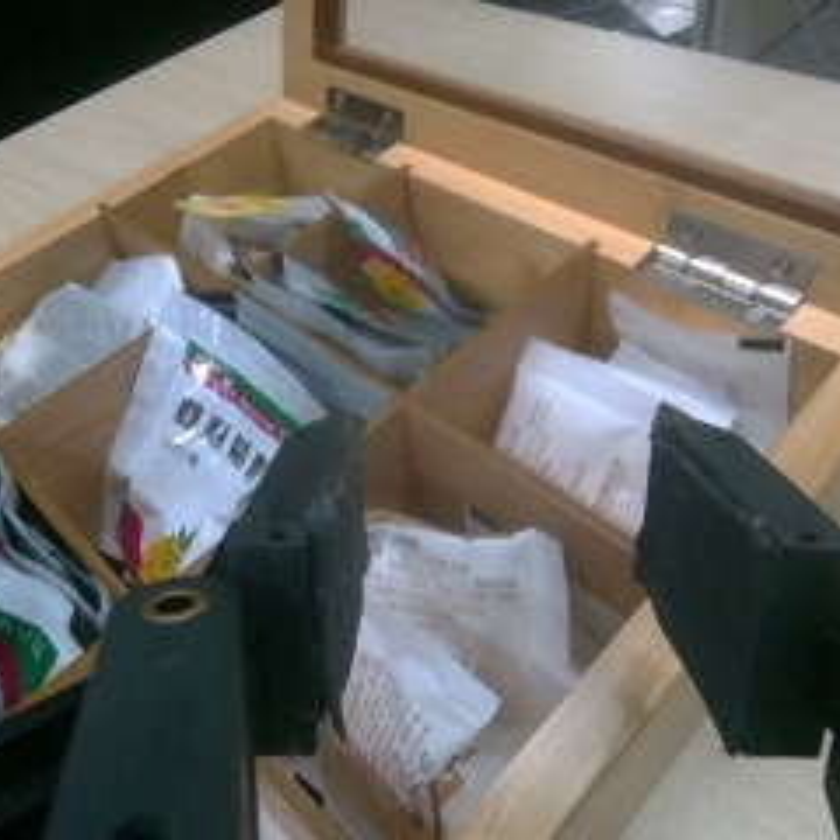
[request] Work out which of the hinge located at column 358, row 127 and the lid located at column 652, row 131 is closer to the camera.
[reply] lid
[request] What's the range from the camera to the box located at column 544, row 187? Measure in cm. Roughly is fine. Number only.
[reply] 22
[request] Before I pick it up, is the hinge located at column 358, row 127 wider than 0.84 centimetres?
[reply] Yes
